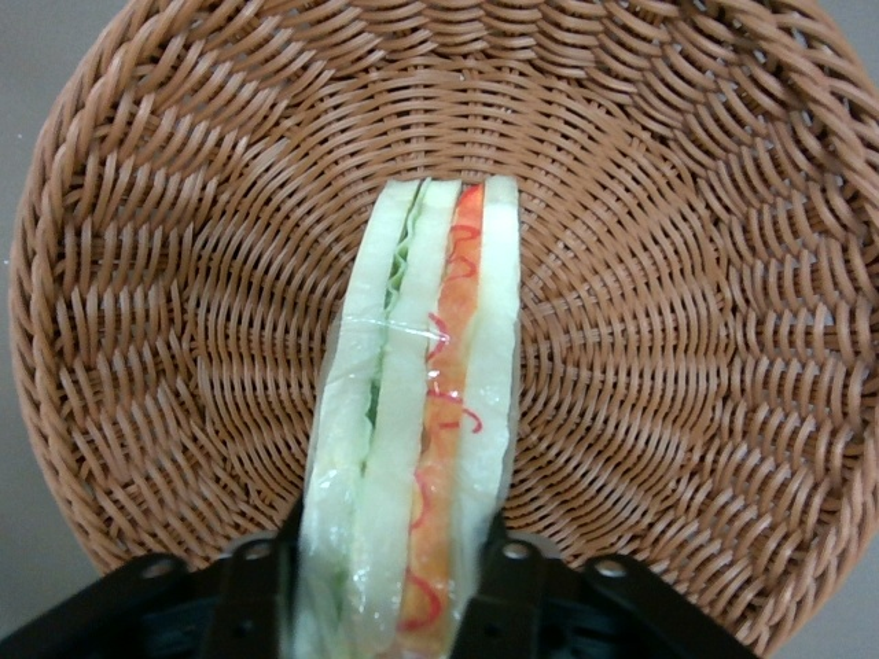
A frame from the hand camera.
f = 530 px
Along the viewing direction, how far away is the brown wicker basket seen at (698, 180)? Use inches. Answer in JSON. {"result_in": 7.7}
